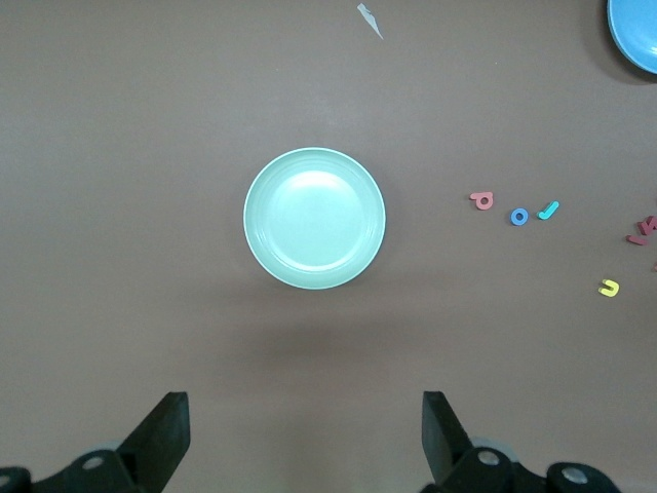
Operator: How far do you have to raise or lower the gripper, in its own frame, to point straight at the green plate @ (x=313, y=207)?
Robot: Up: 3.5 inches
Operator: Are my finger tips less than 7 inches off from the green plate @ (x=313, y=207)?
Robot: No
